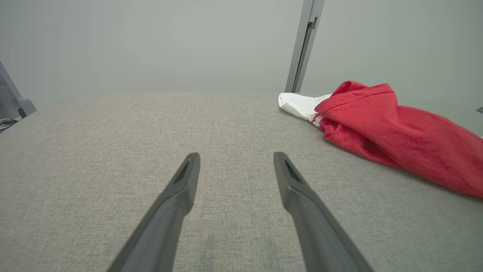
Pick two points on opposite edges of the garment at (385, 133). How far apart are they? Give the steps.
Physical size: about 7.7 cm
Endpoints: (374, 161), (398, 105)
Size in the image = sqrt((398 - 374)^2 + (161 - 105)^2) = 61 px
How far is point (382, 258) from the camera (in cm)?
14.7
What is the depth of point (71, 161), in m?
0.208
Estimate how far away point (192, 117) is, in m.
0.293
